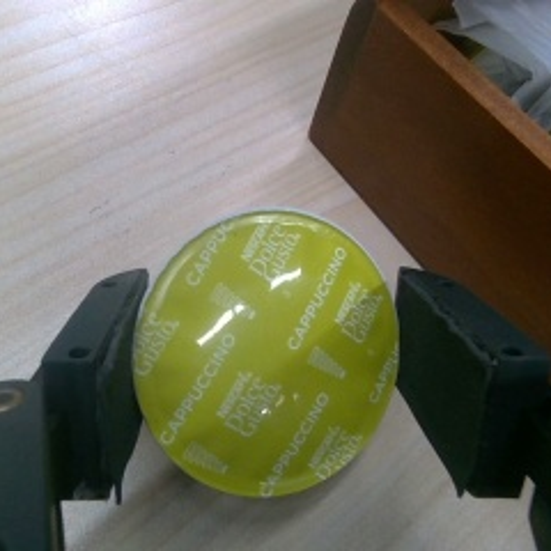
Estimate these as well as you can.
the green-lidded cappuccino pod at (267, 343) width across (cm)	4.6
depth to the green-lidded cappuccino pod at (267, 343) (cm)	8.2
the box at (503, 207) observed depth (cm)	10.9
